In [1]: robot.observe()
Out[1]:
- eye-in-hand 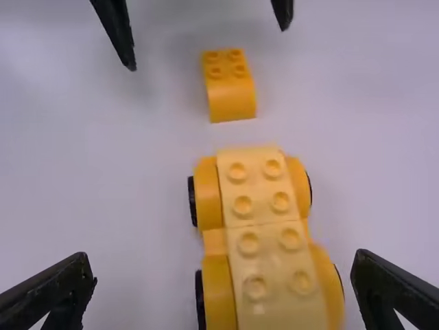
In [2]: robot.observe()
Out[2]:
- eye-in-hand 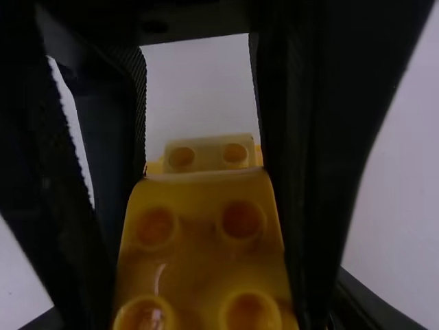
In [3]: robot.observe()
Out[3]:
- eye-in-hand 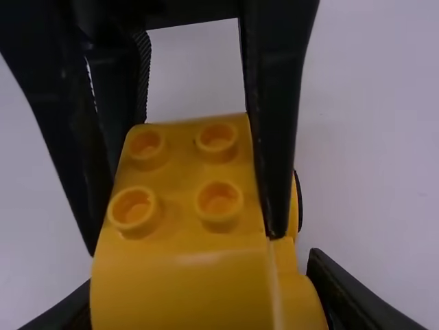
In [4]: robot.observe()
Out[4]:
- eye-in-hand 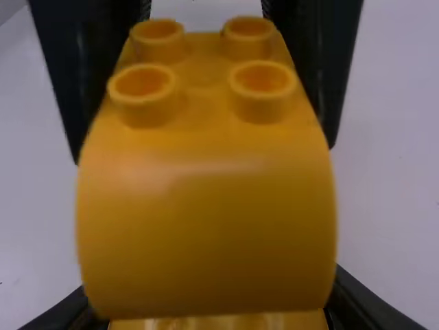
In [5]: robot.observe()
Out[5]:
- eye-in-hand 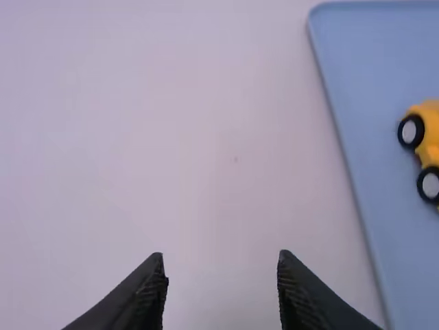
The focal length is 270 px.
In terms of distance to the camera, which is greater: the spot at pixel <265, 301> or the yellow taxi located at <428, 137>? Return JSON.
{"answer": "yellow taxi located at <428, 137>"}

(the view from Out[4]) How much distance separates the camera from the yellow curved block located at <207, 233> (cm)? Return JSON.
{"answer_cm": 3.6}

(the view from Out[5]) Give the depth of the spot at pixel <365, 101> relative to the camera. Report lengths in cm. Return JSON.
{"answer_cm": 25.6}

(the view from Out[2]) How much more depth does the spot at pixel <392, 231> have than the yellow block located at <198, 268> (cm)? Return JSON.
{"answer_cm": 5.5}

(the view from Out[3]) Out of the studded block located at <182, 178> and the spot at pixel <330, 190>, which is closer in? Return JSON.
{"answer": "studded block located at <182, 178>"}

